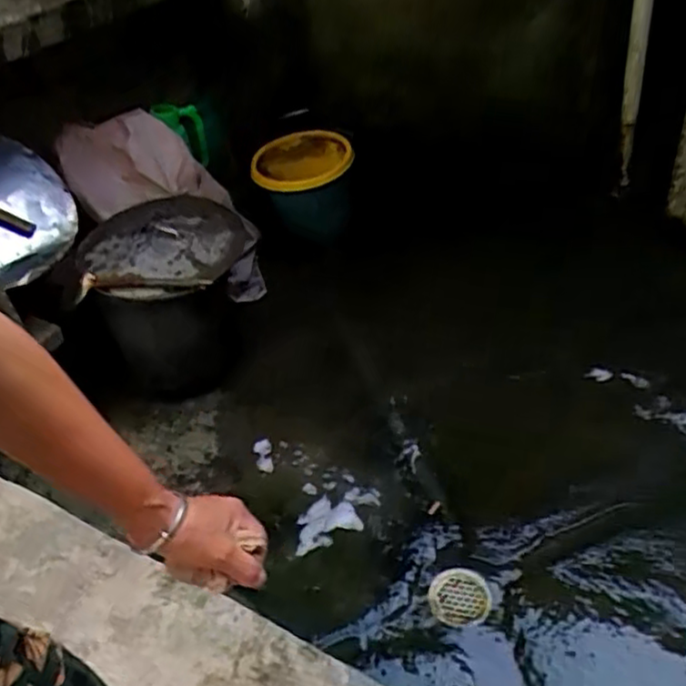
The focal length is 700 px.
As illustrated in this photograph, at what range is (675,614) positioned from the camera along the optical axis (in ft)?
3.994

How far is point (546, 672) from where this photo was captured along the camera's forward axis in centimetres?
117.2

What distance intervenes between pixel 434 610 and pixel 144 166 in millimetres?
1326

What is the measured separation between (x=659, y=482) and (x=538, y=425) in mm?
261

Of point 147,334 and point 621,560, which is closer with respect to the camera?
point 621,560

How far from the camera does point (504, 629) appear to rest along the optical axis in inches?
49.46

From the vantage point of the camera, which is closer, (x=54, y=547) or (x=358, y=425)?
(x=54, y=547)

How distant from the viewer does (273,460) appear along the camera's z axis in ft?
5.260

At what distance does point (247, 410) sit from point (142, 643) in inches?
27.07

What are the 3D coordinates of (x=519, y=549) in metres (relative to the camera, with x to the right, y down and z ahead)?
(0.342, 0.402, 1.353)

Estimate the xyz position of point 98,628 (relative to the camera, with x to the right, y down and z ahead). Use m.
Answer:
(-0.388, 0.453, 1.105)

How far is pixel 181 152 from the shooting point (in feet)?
6.150

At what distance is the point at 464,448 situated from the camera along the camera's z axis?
5.236 ft

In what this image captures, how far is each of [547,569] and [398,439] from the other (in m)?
0.425

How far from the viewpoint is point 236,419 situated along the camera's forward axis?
1.693m

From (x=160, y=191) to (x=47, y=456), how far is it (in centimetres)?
149.7

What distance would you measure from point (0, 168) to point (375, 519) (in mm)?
1179

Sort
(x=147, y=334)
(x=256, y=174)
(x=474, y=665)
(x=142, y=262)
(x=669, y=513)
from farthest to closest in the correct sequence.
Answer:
1. (x=256, y=174)
2. (x=147, y=334)
3. (x=142, y=262)
4. (x=669, y=513)
5. (x=474, y=665)

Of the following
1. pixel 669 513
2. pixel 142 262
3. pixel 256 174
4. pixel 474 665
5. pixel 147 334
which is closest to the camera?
pixel 474 665

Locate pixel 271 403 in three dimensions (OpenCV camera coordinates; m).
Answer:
(-0.177, 0.150, 1.722)

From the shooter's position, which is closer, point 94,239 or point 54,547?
point 54,547

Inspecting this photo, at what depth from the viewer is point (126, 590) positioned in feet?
3.747

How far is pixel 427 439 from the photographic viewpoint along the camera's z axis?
5.380 feet
